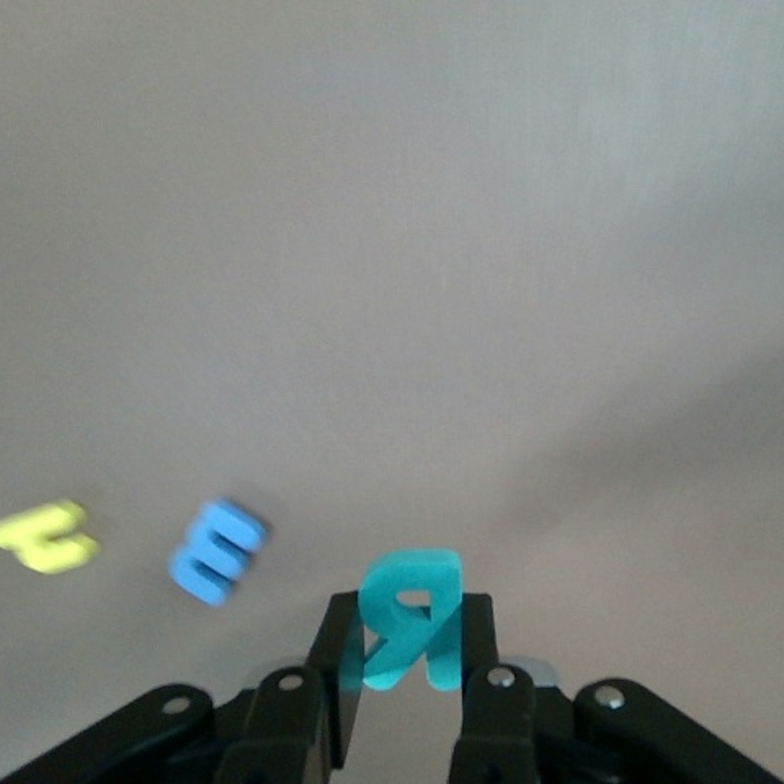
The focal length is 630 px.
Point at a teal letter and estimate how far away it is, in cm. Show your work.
Location: (410, 632)
Opposite edges: (363, 620), (461, 620)
Span in the image = 461 − 363 = 98 px
Real span ≈ 2.3 cm
Distance from the camera = focal length × real span ÷ span in the image = 630 × 2.3 ÷ 98 = 14.8 cm
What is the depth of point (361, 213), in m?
0.237
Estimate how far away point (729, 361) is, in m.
0.238
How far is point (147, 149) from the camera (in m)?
0.237
